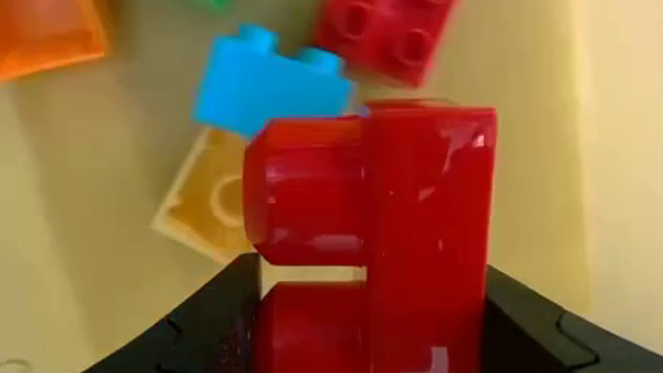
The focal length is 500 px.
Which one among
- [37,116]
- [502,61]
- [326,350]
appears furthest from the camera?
[502,61]

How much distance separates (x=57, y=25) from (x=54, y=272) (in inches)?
2.81

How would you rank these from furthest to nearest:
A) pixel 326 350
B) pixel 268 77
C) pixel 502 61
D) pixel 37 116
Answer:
pixel 502 61, pixel 37 116, pixel 268 77, pixel 326 350

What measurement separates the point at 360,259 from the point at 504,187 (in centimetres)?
9.7

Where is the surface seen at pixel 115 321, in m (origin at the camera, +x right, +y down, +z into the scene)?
(-0.065, 0.041, 0.147)

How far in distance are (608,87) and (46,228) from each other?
7.03 inches

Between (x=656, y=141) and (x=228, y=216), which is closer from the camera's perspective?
(x=228, y=216)

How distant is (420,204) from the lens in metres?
0.076

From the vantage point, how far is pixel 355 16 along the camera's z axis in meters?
0.123

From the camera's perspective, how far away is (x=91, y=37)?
4.53 inches

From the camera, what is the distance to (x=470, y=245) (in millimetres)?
77

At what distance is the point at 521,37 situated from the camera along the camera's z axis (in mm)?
157

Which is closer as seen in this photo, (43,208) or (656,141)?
(43,208)

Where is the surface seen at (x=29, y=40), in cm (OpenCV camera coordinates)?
(-6.9, -3.4, 11.2)

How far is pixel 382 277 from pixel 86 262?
0.103 meters

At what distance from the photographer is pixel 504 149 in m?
0.162

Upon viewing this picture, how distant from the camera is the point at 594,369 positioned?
0.203 feet

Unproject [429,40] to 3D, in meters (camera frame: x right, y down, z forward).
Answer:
(0.024, -0.036, 0.125)

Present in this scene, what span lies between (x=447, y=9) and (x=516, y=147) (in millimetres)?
57

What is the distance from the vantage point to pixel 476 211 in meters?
0.076

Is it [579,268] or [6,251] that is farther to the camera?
[579,268]

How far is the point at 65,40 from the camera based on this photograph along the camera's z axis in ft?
0.373

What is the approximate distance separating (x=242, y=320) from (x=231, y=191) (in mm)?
53
